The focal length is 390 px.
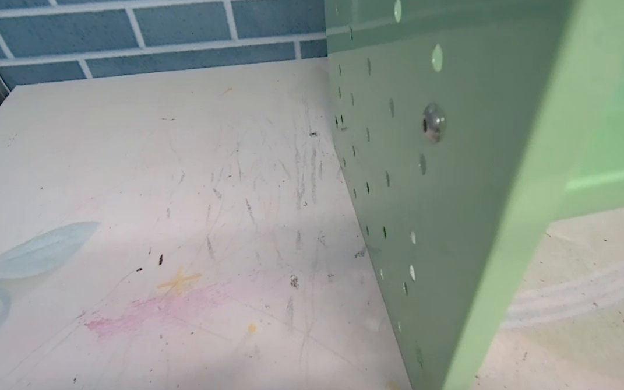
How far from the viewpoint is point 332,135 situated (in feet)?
1.040

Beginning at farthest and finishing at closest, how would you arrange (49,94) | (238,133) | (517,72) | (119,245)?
1. (49,94)
2. (238,133)
3. (119,245)
4. (517,72)

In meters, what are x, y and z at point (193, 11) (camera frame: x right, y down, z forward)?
(-0.112, -0.162, 0.406)

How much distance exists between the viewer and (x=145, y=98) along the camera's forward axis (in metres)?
0.383

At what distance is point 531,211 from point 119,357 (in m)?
0.202

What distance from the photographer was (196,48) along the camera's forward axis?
0.428 m

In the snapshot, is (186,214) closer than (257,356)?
No

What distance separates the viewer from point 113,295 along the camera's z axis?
0.229m

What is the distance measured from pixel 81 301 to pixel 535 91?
0.245 m

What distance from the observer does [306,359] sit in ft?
0.613

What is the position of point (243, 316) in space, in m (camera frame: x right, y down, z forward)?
(-0.035, 0.061, 0.209)

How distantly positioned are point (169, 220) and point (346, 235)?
0.118 meters

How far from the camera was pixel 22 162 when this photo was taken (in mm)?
331

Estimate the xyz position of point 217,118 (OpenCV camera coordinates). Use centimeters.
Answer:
(-7.9, -5.8, 35.1)

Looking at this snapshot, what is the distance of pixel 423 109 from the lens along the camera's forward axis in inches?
4.20

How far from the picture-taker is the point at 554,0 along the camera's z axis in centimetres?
5.4

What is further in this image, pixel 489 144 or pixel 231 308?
pixel 231 308

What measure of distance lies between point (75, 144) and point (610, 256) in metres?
0.393

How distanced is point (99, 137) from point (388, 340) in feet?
0.939

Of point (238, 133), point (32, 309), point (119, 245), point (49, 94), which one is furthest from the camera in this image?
point (49, 94)

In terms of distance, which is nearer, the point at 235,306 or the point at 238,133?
the point at 235,306

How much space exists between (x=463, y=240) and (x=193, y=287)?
0.174 metres

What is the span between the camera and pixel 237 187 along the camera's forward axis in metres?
0.285
